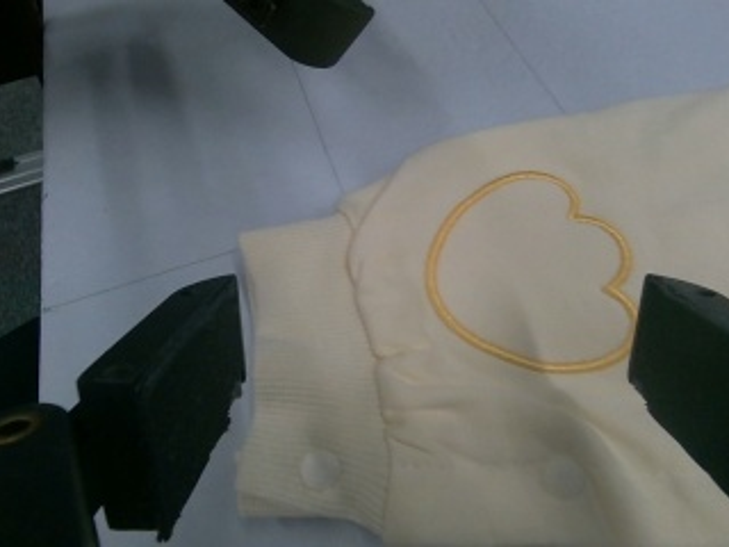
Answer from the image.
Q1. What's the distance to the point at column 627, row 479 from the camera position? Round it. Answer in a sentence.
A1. The range from the camera to the point at column 627, row 479 is 0.11 m.

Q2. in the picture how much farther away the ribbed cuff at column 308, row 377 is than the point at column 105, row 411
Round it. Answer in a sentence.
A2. The depth gap between the point at column 105, row 411 and the farther ribbed cuff at column 308, row 377 is 0.06 m.

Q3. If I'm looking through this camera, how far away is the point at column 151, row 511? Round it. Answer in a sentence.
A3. The estimated depth of the point at column 151, row 511 from the camera is 0.07 m.

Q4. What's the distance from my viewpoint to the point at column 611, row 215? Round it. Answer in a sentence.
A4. The camera sees the point at column 611, row 215 at a depth of 0.14 m.

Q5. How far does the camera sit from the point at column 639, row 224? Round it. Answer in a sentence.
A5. The estimated depth of the point at column 639, row 224 from the camera is 0.14 m.

